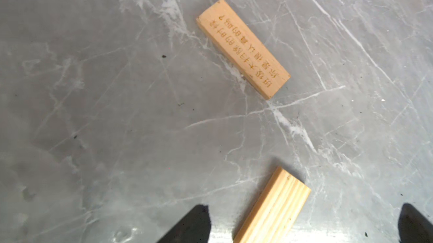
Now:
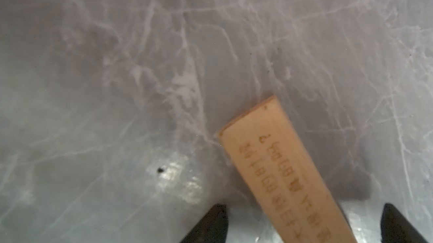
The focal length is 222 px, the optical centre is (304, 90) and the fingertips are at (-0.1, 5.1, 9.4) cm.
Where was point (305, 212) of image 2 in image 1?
[252, 53]
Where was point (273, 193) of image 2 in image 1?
[233, 45]
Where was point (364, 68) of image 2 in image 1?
out of view
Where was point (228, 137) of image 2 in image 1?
[202, 18]
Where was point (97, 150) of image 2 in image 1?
[122, 49]
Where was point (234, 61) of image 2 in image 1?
out of view
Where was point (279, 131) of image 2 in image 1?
[228, 13]
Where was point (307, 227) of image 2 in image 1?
[255, 61]
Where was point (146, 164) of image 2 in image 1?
[154, 54]
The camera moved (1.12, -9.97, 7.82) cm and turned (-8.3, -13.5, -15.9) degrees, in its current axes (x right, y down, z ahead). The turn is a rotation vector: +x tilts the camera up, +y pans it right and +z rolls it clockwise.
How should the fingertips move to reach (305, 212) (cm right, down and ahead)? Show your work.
Match in image 1: (252, 53)
Lens distortion: small
Corrected for the turn = (252, 53) rotated by (8.3, 13.5, 15.9) degrees = (320, 14)
Parallax in y = 14 - 212 = -198 px
Pixels from centre = 14 - 90 = -76 px
Depth = (focal length * move down - pixels from centre * move ahead) / parallax = (222 * (-9.97) - (-76) * 7.82) / (-198) = (-2213.34 - (-594.32)) / (-198) = -1619.02 / (-198) = 8.2 cm
Right of the camera ~ 0.0 cm
Down from the camera ~ 4.3 cm
Offset = (right, down, depth) - fingertips = (0.0, 4.3, 8.2) - (-0.1, 5.1, 9.4) = (0.1, -0.8, -1.2) cm
Is that point where the fingertips would close? maybe
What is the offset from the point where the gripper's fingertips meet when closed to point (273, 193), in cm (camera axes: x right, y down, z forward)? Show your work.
Match in image 1: (233, 45)
Lens distortion: small
Corrected for the turn = (233, 45) rotated by (8.3, 13.5, 15.9) degrees = (304, 2)
Parallax in y = 2 - 193 = -191 px
Pixels from centre = 2 - 90 = -88 px
Depth = (focal length * move down - pixels from centre * move ahead) / parallax = (222 * (-9.97) - (-88) * 7.82) / (-191) = (-2213.34 - (-688.16)) / (-191) = -1525.18 / (-191) = 8.0 cm
Right of the camera ~ -1.1 cm
Down from the camera ~ 3.5 cm
Offset = (right, down, depth) - fingertips = (-1.1, 3.5, 8.0) - (-0.1, 5.1, 9.4) = (-1.0, -1.6, -1.4) cm
Is that point where the fingertips would close? no
